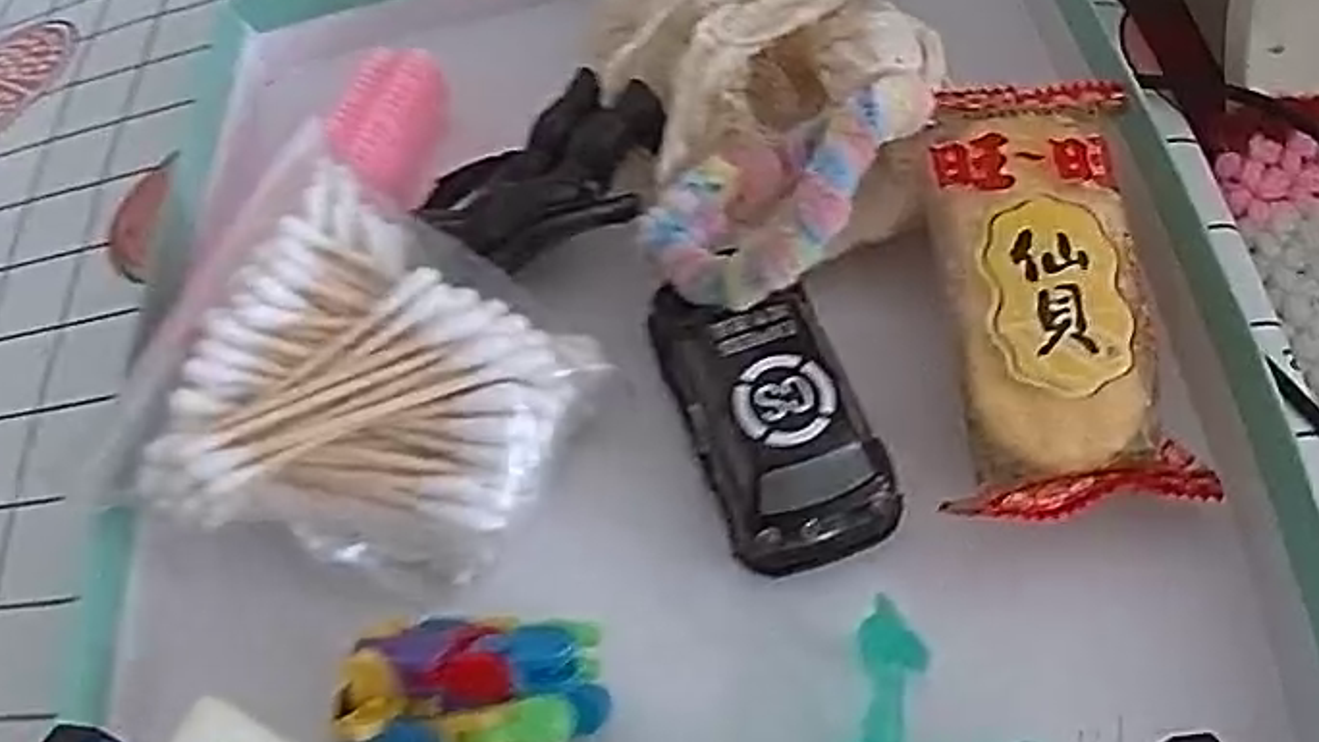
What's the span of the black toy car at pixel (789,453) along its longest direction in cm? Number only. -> 4.6
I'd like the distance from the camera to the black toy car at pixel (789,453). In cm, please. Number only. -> 19.5
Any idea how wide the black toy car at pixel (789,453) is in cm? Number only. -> 2.8
